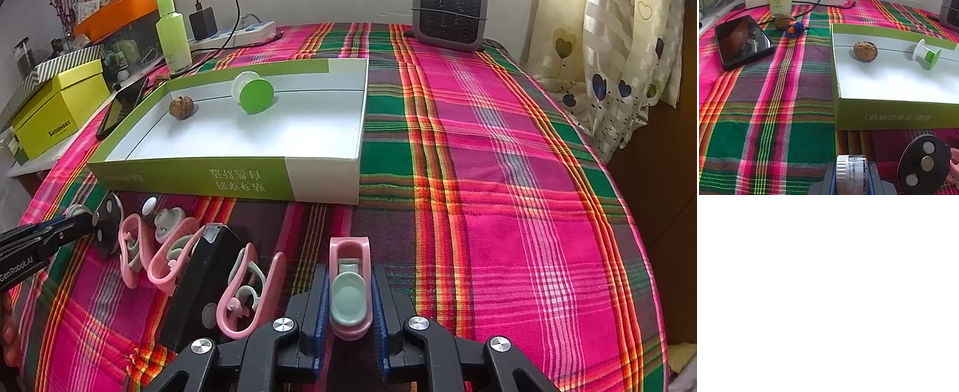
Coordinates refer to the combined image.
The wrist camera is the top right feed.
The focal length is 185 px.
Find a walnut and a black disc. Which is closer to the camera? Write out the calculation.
Walnut: pixel (865, 51), depth ≈ 20.6 cm
Black disc: pixel (924, 166), depth ≈ 11.4 cm
Comparison: 11.4 < 20.6
Closer: black disc
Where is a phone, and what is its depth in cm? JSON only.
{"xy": [743, 41], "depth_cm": 21.4}
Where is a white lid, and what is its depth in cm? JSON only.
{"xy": [852, 175], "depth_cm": 10.3}
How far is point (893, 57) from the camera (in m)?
0.240
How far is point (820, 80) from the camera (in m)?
0.191
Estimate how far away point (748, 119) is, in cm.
14.8
